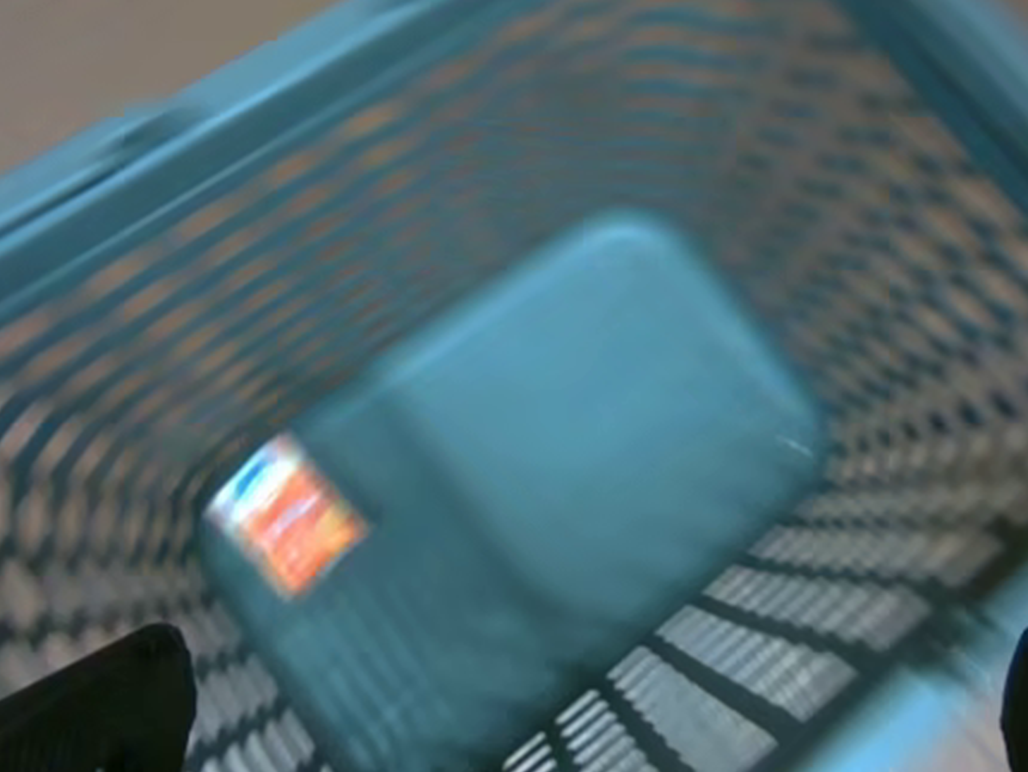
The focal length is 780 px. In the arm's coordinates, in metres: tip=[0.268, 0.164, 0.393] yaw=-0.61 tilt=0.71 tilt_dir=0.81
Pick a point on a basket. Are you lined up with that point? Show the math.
Basket: at (730, 319)
Going straight down, the gripper lands at: (501, 603)
Offset right in the picture: about 0.144 m
Offset up in the picture: about 0.183 m
Picture right, in the arm's axes = (cos(yaw), sin(yaw)) = (cos(-0.61), sin(-0.61)) = (0.820, -0.573)
Picture up, in the arm's axes = (-sin(yaw), cos(yaw)) = (0.573, 0.820)
Move = offset right * picture right + offset up * picture up = 0.144 * (0.820, -0.573) + 0.183 * (0.573, 0.820) = (0.223, 0.068) m
Goal = tip + move = (0.268, 0.164) + (0.223, 0.068) = (0.491, 0.232) m
Distance to move = sqrt(0.223^2 + 0.068^2) = 0.233 m
Lined up (within 0.02 m)? 0.233 >= 0.02, so no
